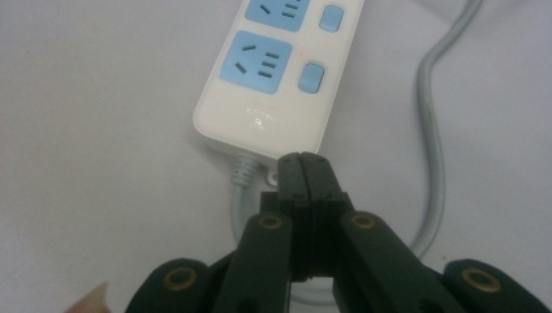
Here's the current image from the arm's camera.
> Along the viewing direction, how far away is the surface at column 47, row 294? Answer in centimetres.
15.4
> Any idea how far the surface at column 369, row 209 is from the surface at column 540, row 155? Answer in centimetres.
11.7
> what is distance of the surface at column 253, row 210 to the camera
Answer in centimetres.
16.6
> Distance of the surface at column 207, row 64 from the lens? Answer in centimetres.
19.2
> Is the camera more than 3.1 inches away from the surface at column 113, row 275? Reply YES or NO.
YES
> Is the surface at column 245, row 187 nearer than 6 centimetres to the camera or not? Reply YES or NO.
NO
